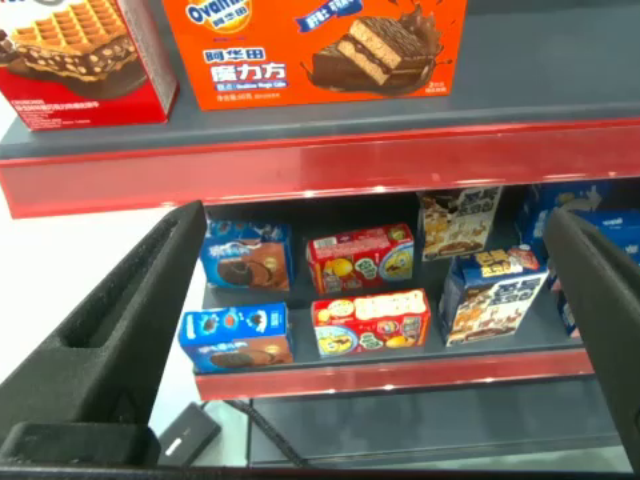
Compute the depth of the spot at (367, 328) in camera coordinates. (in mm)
The depth is 559 millimeters.

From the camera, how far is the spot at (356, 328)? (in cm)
Close to 55.7 centimeters.

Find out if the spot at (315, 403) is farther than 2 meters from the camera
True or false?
false

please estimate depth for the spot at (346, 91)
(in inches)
Somewhere near 11.1 inches.

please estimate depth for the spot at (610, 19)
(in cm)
Close to 35.1 centimeters.

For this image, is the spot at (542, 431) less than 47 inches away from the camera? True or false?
true

